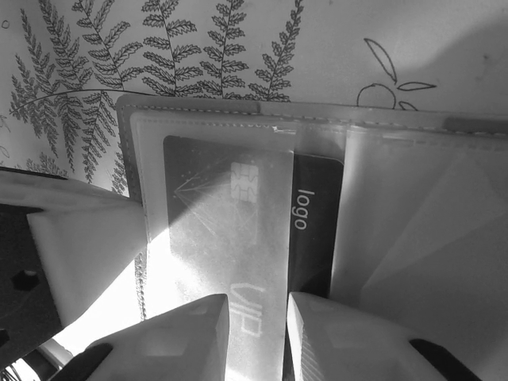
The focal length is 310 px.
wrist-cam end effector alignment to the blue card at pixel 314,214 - 0.014 m right, 0.030 m up
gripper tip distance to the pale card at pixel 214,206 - 0.034 m
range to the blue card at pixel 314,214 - 0.084 m
